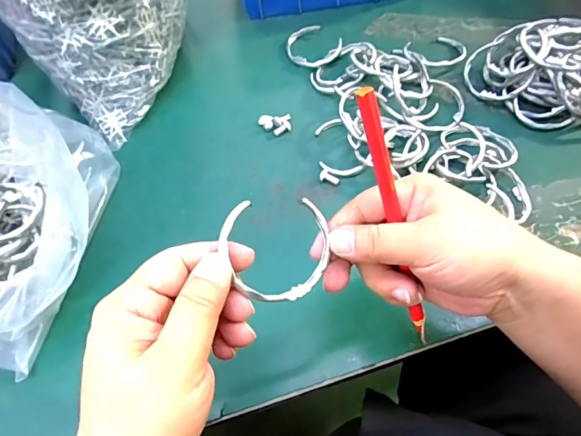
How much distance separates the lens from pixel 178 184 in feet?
1.346

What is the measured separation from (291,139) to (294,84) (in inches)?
2.92

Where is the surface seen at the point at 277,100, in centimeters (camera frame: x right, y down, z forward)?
(-1.4, -12.3, 45.2)

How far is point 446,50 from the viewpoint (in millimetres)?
469

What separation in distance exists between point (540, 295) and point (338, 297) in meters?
0.154

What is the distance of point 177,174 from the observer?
0.417 m

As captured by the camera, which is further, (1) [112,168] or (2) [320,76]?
(2) [320,76]

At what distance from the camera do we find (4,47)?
1.626 ft

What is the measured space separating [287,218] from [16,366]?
24.0cm

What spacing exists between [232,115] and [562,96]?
316 millimetres

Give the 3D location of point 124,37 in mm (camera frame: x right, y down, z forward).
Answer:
(-154, -167, 401)

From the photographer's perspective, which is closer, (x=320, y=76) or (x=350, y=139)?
(x=350, y=139)

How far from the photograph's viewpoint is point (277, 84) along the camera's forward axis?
46.3 cm

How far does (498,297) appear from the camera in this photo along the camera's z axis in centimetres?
23.2

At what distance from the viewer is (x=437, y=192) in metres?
0.238

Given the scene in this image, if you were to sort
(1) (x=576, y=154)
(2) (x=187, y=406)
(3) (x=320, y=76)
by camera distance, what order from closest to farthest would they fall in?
1. (2) (x=187, y=406)
2. (1) (x=576, y=154)
3. (3) (x=320, y=76)

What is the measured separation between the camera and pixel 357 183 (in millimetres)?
393

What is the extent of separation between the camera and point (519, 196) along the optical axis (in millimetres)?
371

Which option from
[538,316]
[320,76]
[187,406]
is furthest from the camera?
[320,76]

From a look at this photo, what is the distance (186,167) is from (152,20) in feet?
0.459

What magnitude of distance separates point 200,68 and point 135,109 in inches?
3.74

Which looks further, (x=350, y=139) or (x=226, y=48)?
(x=226, y=48)

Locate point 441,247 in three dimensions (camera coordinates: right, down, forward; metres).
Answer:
(0.078, 0.015, 0.220)
